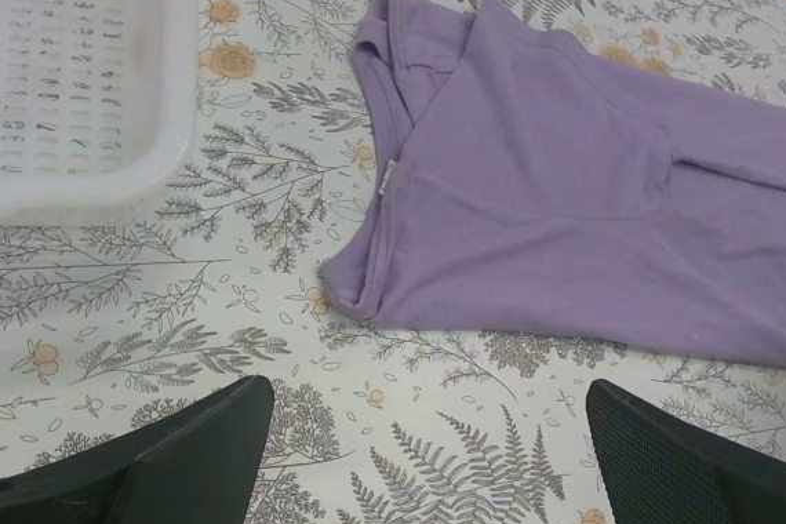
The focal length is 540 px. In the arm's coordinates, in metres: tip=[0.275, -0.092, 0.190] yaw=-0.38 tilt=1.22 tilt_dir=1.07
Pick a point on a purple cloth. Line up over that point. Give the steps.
Purple cloth: at (574, 195)
Spot straight below the gripper: (329, 448)
Offset right in the picture: about 0.164 m
Offset up in the picture: about 0.187 m
Picture right, in the arm's axes = (cos(yaw), sin(yaw)) = (cos(-0.38), sin(-0.38)) = (0.929, -0.371)
Picture up, in the arm's axes = (-sin(yaw), cos(yaw)) = (0.371, 0.929)
Move = offset right * picture right + offset up * picture up = 0.164 * (0.929, -0.371) + 0.187 * (0.371, 0.929) = (0.222, 0.113) m
Target = tip + move = (0.275, -0.092) + (0.222, 0.113) = (0.497, 0.021) m
Distance to move = sqrt(0.222^2 + 0.113^2) = 0.249 m
Already lined up (within 0.02 m)? 0.249 >= 0.02, so no
